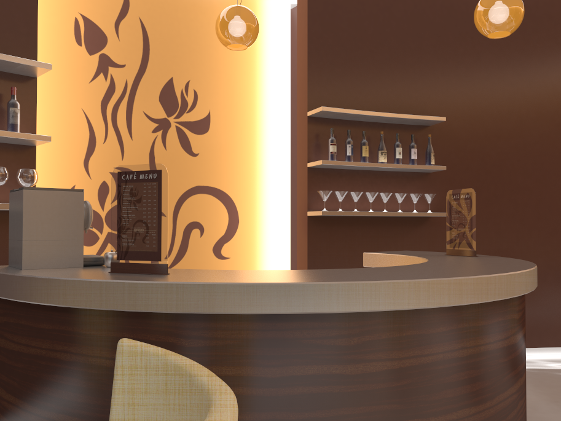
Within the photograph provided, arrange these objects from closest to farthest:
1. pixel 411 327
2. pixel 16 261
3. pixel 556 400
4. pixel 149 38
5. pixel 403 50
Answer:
pixel 411 327, pixel 16 261, pixel 556 400, pixel 149 38, pixel 403 50

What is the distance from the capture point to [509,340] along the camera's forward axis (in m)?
2.25

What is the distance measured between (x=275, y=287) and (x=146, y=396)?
2.07 feet

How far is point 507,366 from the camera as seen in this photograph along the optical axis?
2.23 metres

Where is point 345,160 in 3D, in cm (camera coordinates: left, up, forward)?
(-57, 43, 475)

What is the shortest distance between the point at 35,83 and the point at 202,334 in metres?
2.50

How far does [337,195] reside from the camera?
4.69 metres

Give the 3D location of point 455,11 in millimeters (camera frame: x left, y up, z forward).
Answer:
(-1695, 1928, 5314)

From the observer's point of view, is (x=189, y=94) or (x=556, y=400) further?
(x=189, y=94)

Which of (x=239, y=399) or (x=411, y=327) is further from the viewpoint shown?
(x=411, y=327)

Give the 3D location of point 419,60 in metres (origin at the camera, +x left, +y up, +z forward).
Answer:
(-1.32, 1.42, 5.19)

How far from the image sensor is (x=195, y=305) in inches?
68.2

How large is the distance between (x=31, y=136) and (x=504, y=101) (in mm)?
4315

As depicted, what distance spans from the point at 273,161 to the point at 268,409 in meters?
3.85

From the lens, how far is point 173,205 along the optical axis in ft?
15.9

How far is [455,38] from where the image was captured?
17.4 ft

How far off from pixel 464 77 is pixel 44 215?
4.33 metres

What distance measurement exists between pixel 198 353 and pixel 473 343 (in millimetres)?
1028

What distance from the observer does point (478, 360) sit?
2.07 m

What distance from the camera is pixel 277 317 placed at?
5.83 feet

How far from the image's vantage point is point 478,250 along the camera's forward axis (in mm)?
5295

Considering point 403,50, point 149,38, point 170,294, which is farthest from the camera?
point 403,50

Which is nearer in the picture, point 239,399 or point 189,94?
point 239,399
